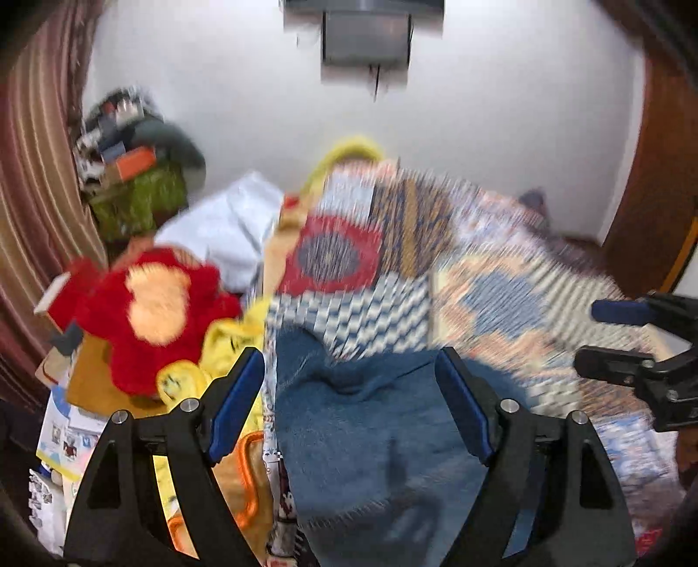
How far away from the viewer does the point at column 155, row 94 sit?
94.6 cm or so.
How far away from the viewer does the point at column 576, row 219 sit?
149.8 cm or so.
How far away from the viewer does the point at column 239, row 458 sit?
19.2 cm or so.
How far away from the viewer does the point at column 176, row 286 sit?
39.4 cm or so.
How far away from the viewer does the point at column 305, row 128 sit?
121.8 cm or so.
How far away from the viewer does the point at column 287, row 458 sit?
20.4 cm or so.
